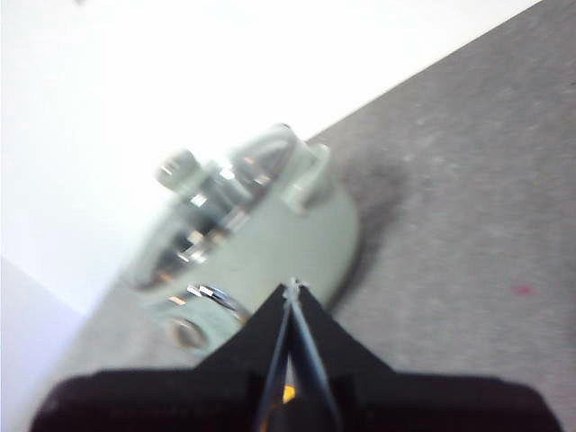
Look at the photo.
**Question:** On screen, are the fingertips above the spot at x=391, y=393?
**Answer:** yes

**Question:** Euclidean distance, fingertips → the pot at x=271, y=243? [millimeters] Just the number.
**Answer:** 231

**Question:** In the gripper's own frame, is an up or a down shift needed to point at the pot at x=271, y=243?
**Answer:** down

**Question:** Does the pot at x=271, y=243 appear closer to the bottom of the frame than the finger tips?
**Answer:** no

